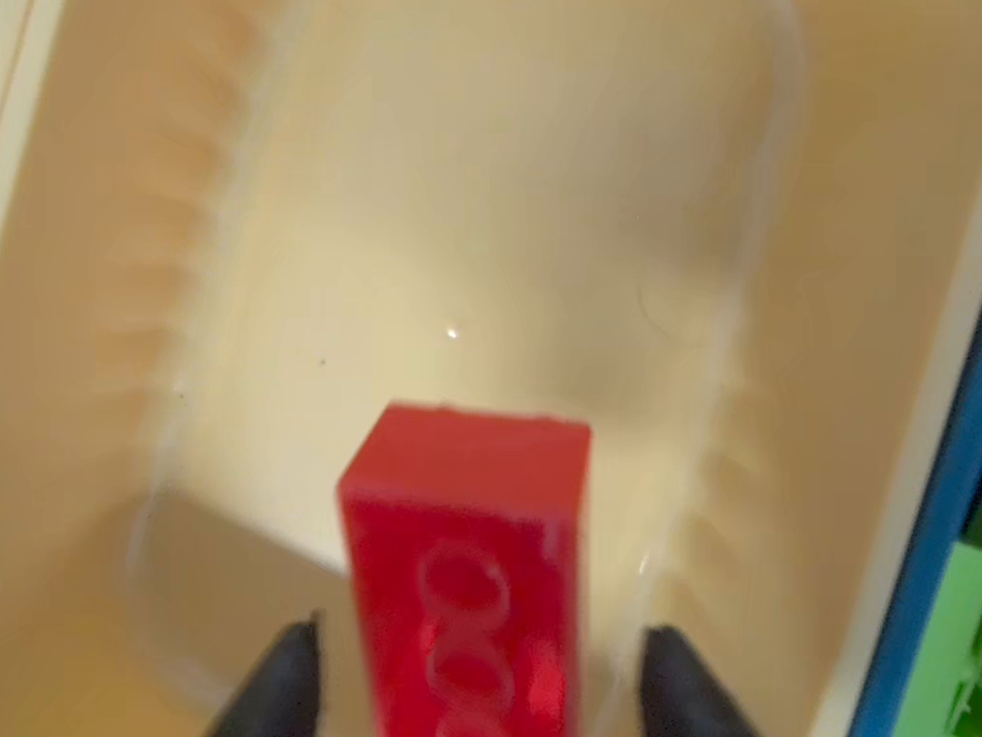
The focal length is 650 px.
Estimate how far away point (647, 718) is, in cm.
8.7
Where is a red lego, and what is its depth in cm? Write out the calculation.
Pixel: (472, 601)
Edges: (360, 624), (576, 635)
Size in the image = √((576 − 360)² + (635 − 624)²) = 216 px
True size ≈ 2.9 cm
Distance = focal length × true size ÷ size in the image = 650 × 2.9 ÷ 216 = 8.7 cm
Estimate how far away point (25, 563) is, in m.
0.141
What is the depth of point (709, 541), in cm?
15.0
